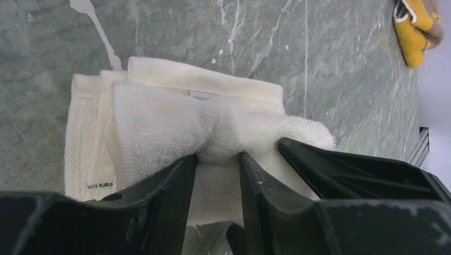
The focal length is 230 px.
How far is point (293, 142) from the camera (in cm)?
15.0
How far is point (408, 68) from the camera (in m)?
0.47
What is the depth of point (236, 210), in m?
0.15
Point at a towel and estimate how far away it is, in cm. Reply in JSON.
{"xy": [176, 118], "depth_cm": 12.7}
